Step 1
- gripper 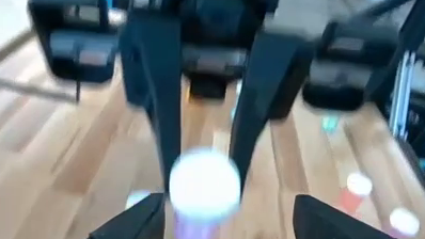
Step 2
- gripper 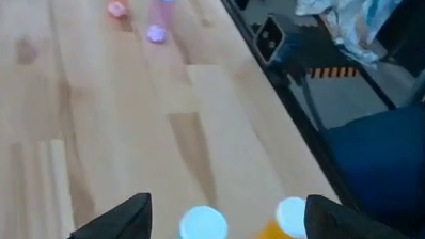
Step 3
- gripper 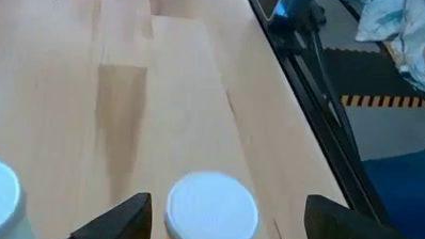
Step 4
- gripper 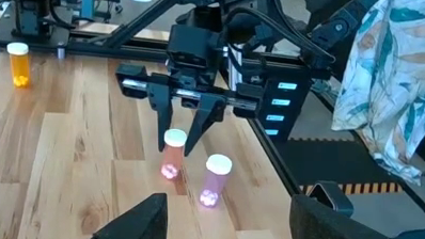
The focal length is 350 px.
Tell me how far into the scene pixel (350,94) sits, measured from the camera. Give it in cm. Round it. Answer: 248 cm.
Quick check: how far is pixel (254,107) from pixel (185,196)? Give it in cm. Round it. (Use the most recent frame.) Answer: 14 cm.
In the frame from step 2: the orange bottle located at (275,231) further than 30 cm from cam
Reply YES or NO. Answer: NO.
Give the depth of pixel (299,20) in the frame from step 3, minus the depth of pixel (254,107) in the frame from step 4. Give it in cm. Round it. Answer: -15 cm.
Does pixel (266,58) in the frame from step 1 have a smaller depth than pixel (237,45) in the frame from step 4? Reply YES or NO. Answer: YES.
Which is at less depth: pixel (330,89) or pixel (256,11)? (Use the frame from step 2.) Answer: Pixel (330,89).
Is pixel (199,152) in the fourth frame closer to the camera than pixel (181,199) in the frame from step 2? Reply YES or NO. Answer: NO.
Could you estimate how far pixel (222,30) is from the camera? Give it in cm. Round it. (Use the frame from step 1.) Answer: 17 cm.
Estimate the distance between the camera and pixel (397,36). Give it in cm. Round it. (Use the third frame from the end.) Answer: 229 cm.
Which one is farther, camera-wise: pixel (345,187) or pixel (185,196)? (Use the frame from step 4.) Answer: Pixel (345,187).
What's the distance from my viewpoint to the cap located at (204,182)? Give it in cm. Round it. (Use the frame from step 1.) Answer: 12 cm.
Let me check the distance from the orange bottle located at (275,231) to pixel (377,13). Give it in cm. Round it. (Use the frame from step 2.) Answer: 233 cm.
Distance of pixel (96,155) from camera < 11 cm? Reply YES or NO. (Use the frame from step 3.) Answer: NO.
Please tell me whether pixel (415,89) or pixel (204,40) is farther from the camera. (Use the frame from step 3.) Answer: Pixel (415,89).
